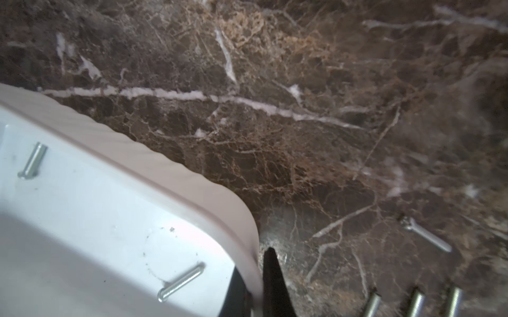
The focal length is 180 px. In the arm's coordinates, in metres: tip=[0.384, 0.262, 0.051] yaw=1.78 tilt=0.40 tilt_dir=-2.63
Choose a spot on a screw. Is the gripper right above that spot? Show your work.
Screw: at (408, 222)
Going straight down, the gripper lands at: (259, 227)
Offset right in the picture ≈ 0.095 m
Offset up in the picture ≈ 0.011 m
Picture right, in the arm's axes = (cos(yaw), sin(yaw)) = (cos(1.78), sin(1.78)) = (-0.208, 0.978)
Picture up, in the arm's axes = (-sin(yaw), cos(yaw)) = (-0.978, -0.208)
Move = offset right × picture right + offset up × picture up = 0.095 × (-0.208, 0.978) + 0.011 × (-0.978, -0.208) = (-0.031, 0.091) m
New position = tip + move = (0.384, 0.262) + (-0.031, 0.091) = (0.353, 0.353) m
Distance to move = √((-0.031)² + 0.091²) = 0.096 m
Lined up (within 0.02 m)? 0.096 ≥ 0.02, so no
